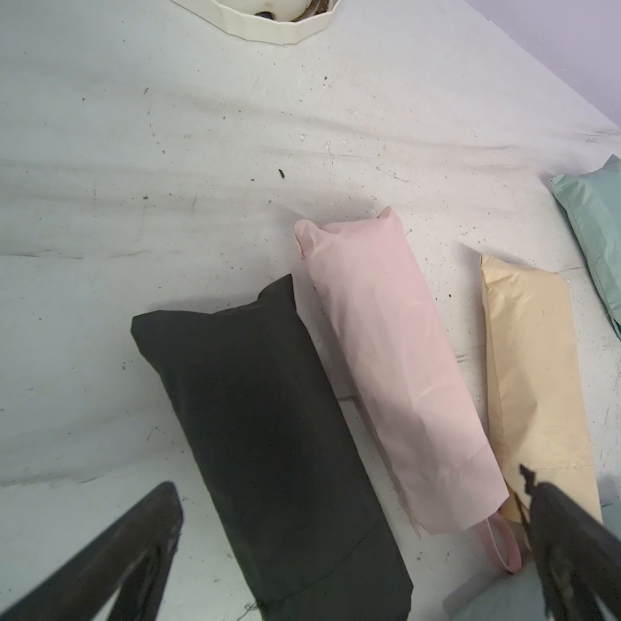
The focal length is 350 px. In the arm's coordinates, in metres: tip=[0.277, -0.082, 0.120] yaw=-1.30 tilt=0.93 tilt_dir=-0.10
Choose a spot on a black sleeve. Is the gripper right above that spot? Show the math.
Black sleeve: pixel (268, 430)
Where the gripper would land: (292, 484)
Gap right in the picture ≈ -0.012 m
Gap up in the picture ≈ 0.021 m
Picture right, in the arm's axes = (cos(yaw), sin(yaw)) = (cos(-1.30), sin(-1.30)) = (0.267, -0.964)
Picture up, in the arm's axes = (-sin(yaw), cos(yaw)) = (0.964, 0.267)
Move = gap right × picture right + gap up × picture up = -0.012 × (0.267, -0.964) + 0.021 × (0.964, 0.267) = (0.017, 0.017) m
Goal = tip + move = (0.277, -0.082) + (0.017, 0.017) = (0.294, -0.065) m
Length of the move = √(0.017² + 0.017²) = 0.024 m
Lined up (within 0.02 m)? 0.024 ≥ 0.02, so no
